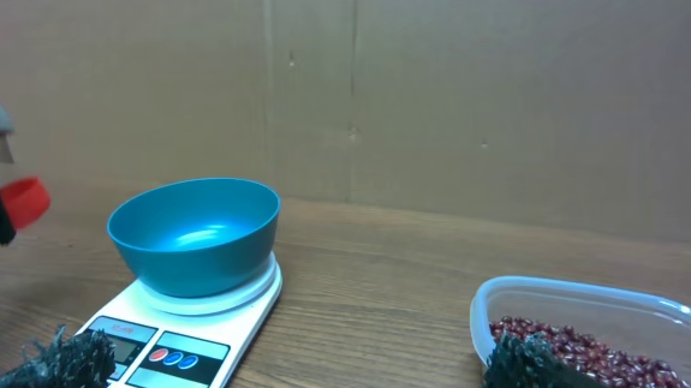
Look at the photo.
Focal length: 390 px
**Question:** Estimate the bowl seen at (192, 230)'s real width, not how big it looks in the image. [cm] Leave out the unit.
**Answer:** 13.8

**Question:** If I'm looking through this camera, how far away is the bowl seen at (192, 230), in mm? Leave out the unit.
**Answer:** 460

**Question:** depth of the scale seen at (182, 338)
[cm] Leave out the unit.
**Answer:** 33.9

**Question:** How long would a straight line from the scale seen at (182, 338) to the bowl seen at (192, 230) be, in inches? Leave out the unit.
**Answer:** 6.0

